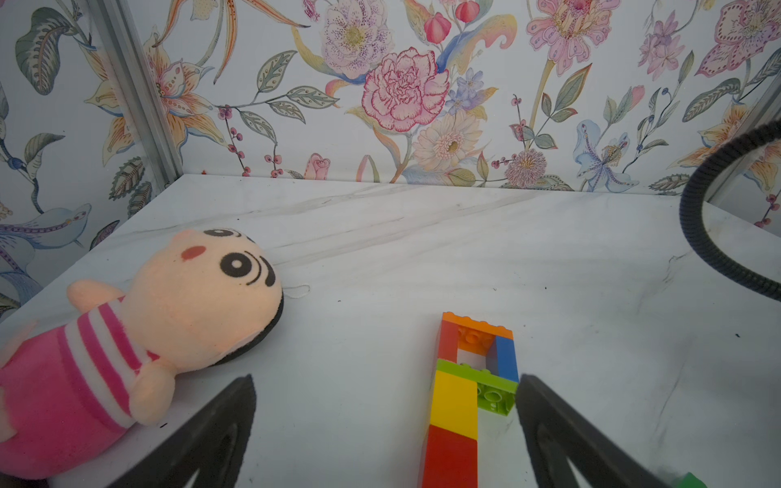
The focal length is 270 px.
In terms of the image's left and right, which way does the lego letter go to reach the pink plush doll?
Left.
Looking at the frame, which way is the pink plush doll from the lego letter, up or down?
Up.
